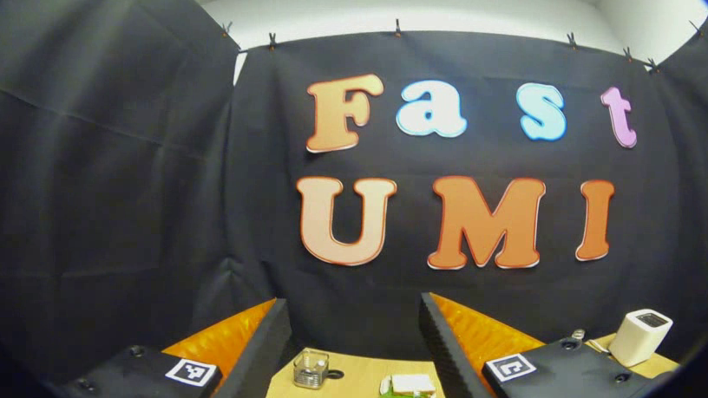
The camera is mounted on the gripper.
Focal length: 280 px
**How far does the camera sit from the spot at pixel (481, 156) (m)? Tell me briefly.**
I'd say 0.848 m.

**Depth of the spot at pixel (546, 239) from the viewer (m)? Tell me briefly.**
The camera is 0.759 m from the spot at pixel (546, 239).

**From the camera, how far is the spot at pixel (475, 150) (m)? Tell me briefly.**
Estimated at 0.856 m.

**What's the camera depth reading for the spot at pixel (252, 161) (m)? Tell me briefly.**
1.028 m, roughly.

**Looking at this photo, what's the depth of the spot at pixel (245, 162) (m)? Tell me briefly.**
1.021 m from the camera.

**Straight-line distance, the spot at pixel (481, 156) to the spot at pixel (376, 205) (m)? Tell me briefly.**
About 0.402 m, straight-line.

